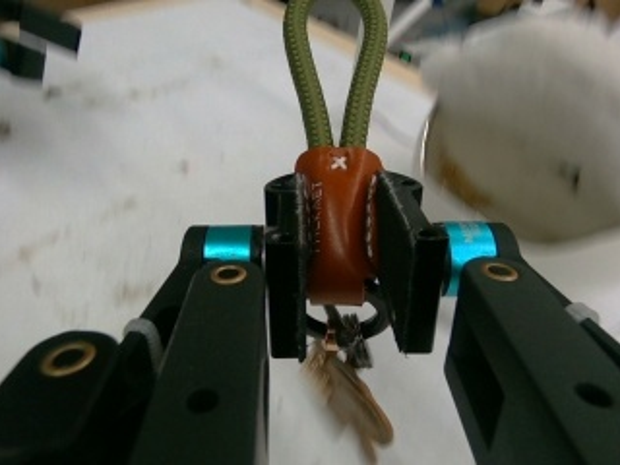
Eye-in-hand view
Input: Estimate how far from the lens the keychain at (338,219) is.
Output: roughly 0.110 meters
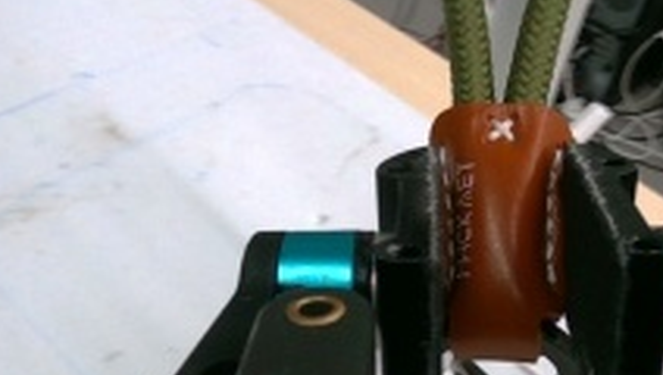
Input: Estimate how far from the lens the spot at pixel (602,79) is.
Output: roughly 1.460 meters
